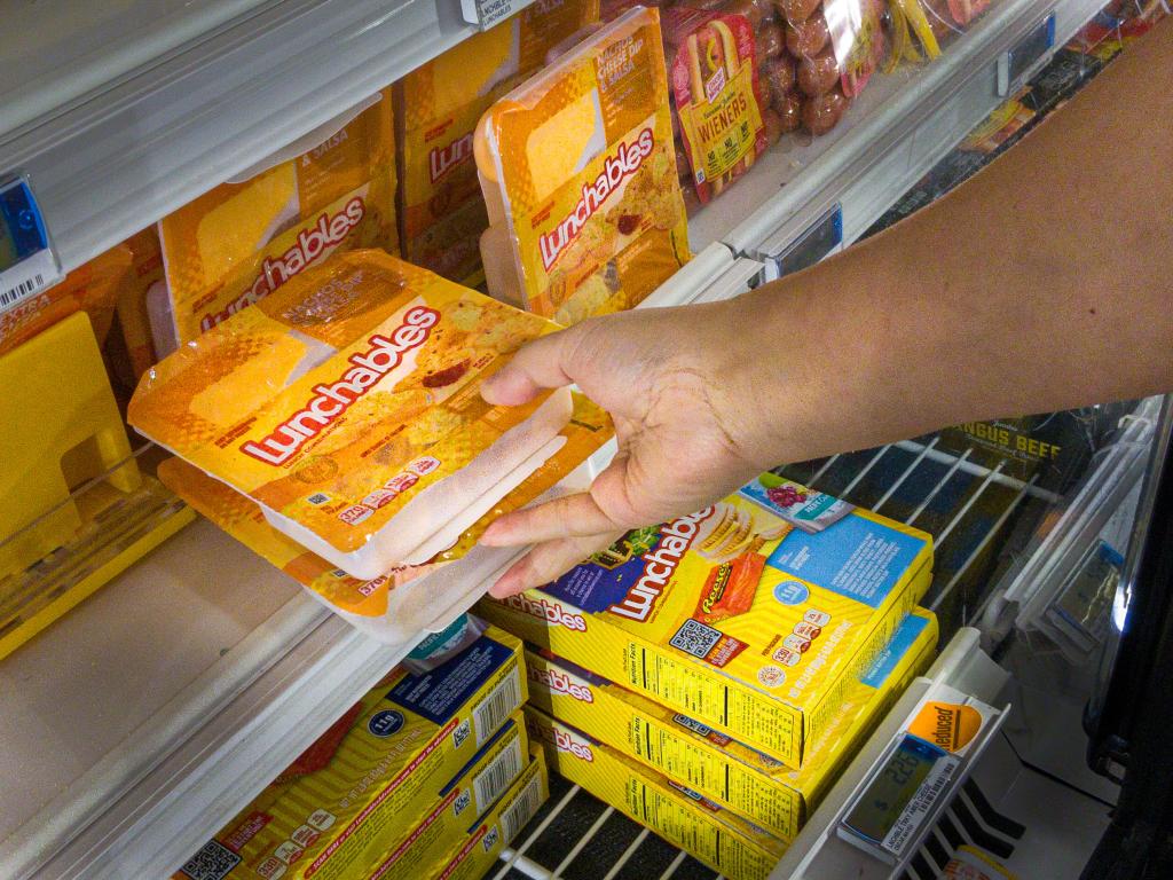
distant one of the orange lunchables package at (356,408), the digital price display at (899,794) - The digital price display.
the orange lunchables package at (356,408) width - 0.175 m.
